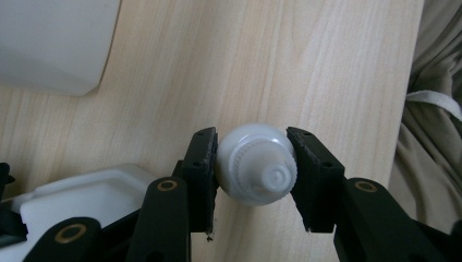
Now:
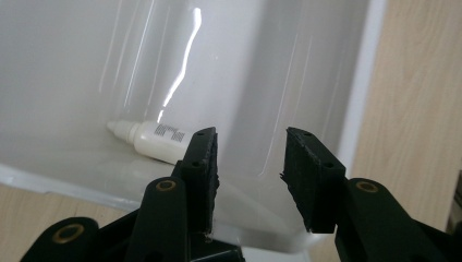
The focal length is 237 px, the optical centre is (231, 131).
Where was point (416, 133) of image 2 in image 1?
[345, 11]
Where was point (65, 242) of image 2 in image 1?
on the gripper
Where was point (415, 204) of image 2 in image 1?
[347, 122]
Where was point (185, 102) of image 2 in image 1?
out of view
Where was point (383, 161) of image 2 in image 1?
[293, 56]
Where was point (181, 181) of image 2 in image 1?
on the gripper
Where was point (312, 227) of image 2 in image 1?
on the gripper
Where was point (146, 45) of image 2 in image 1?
out of view
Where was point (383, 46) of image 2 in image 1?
out of view
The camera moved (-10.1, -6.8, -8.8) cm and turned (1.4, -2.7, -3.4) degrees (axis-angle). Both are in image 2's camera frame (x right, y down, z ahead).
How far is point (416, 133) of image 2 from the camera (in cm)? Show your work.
Same point in image 1: (345, 11)
Lens distortion: small
Corrected for the turn = (345, 11) rotated by (-1.4, 2.7, 3.4) degrees = (365, 23)
Shift in y = 23 - 133 = -110 px
Pixels from centre = 23 - 131 = -108 px
Depth = (focal length * move down - pixels from centre * move ahead) / shift = (237 * (-6.8) - (-108) * (-8.8)) / (-110) = (-1611.6 - 950.4) / (-110) = -2562 / (-110) = 23.3 cm
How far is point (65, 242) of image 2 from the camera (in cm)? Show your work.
Same point in image 1: it moves with the camera, so can't triangulate
Depth: about 5.2 cm
